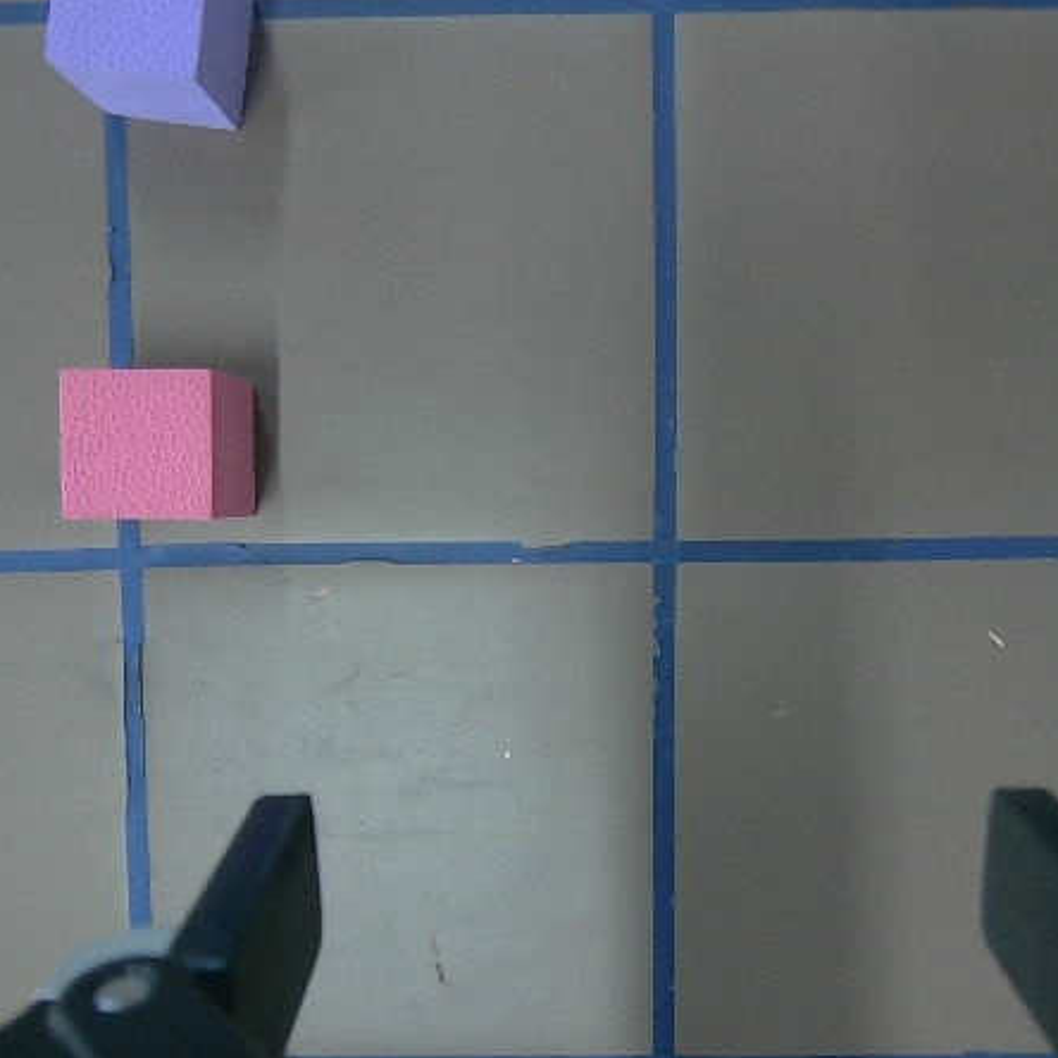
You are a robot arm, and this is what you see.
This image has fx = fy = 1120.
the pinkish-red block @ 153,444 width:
0.078 m
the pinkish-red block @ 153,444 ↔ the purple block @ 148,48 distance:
0.150 m
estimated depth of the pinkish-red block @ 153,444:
0.439 m
